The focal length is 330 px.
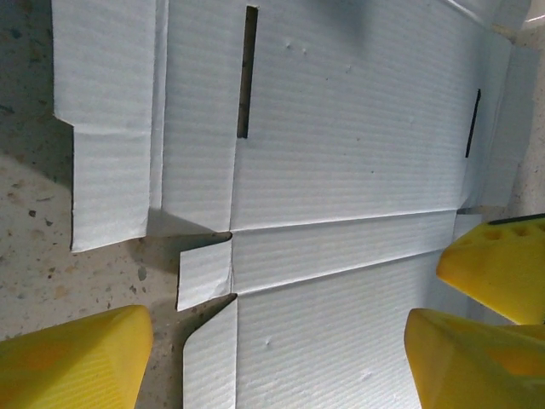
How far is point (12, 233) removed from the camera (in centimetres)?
10.0

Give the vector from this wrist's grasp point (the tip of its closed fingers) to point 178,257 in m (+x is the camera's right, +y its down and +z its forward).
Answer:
(-0.039, -0.013, 0.040)

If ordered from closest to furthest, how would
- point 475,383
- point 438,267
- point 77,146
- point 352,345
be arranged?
point 475,383 < point 77,146 < point 438,267 < point 352,345

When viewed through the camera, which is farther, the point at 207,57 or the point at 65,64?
the point at 207,57

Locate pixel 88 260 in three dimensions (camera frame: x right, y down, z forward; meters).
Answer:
(-0.064, 0.019, 0.114)

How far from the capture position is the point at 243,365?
16.1cm

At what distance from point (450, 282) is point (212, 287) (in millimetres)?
115

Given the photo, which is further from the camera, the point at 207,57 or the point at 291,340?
the point at 291,340

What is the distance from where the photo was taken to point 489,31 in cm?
24.1

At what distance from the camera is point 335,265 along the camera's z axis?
18.8cm

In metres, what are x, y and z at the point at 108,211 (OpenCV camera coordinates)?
(-0.057, 0.003, 0.115)

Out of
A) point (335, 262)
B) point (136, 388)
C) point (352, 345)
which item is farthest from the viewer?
point (352, 345)

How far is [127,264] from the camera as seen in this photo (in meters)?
0.121

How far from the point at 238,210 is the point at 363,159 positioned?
0.271 ft

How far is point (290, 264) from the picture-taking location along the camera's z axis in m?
0.168

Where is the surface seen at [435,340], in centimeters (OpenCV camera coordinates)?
(3.8, 3.1, 7.6)

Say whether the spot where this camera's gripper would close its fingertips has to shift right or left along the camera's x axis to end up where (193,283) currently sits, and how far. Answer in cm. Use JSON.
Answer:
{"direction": "left", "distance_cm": 3.4}

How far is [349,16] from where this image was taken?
16.3 cm

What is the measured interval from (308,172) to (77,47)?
0.347 ft

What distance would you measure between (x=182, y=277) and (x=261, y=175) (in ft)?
0.180

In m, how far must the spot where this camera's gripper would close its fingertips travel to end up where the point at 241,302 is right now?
0.064

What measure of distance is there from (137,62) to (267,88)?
0.054 meters

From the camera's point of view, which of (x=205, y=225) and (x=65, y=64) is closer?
(x=65, y=64)

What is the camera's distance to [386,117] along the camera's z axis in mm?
191

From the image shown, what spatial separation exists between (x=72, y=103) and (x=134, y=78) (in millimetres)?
21

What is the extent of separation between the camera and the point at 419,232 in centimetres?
23.3

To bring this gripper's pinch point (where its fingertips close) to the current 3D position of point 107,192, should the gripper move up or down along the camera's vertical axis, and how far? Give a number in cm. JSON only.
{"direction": "up", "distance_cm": 3.8}
